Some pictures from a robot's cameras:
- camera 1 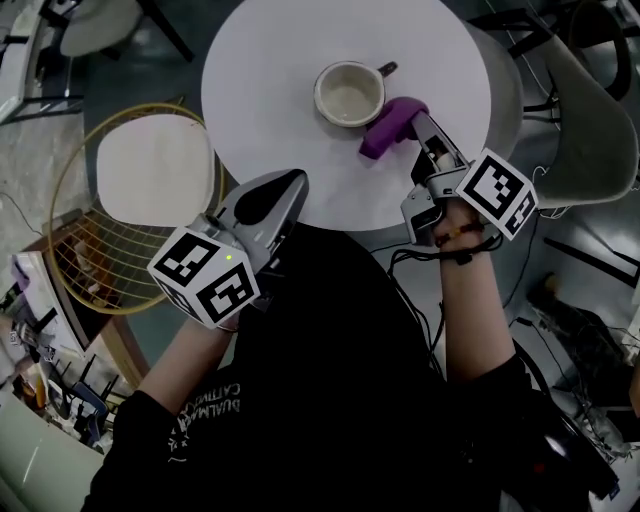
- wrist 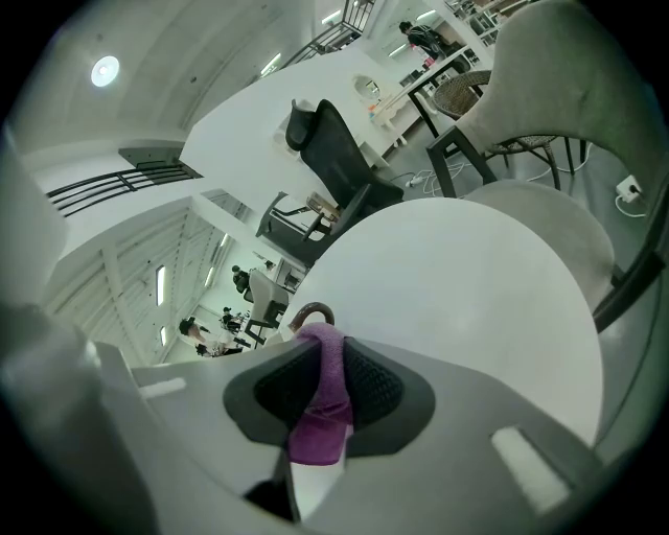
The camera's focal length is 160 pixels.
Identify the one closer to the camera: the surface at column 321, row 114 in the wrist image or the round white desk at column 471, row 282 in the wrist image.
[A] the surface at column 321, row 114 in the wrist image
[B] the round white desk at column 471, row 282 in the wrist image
[B] the round white desk at column 471, row 282 in the wrist image
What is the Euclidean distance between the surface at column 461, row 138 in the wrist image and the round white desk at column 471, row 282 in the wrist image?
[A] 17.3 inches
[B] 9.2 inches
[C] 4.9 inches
[A] 17.3 inches
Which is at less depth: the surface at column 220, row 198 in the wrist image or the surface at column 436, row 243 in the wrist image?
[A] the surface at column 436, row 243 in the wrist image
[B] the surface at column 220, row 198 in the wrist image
[A] the surface at column 436, row 243 in the wrist image
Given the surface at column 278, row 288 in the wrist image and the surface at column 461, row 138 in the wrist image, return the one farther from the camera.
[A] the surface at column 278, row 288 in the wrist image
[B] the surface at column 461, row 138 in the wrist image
[A] the surface at column 278, row 288 in the wrist image
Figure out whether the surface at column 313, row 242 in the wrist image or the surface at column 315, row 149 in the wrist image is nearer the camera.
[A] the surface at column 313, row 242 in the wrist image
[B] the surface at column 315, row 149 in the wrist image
[B] the surface at column 315, row 149 in the wrist image
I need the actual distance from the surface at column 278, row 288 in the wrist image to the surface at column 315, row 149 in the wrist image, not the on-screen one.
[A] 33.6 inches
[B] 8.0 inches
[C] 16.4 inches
[A] 33.6 inches
